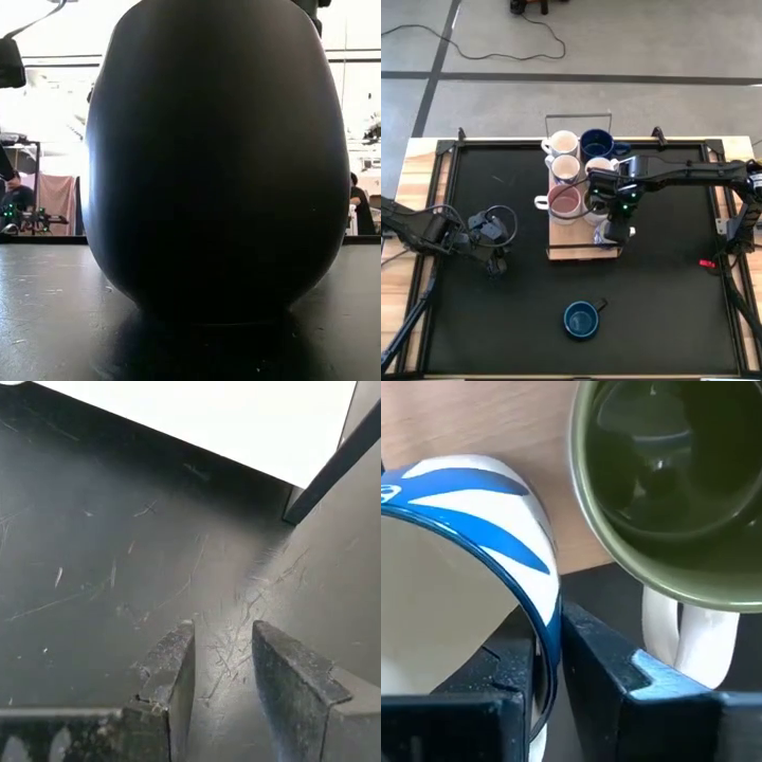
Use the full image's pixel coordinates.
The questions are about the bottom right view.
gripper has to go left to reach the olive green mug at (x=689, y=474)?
no

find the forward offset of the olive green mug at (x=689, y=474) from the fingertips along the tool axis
approximately 71 millimetres

